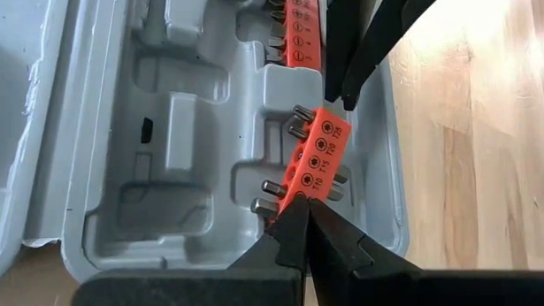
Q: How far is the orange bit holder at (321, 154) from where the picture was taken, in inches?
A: Around 4.6 in
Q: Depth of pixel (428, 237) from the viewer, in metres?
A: Around 0.155 m
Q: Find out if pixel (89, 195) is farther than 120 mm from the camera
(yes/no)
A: No
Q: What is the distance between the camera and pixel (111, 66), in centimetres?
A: Around 9.6 cm
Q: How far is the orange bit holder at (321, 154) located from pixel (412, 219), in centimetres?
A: Around 7.6 cm
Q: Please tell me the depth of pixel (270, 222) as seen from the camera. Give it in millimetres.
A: Around 117 mm
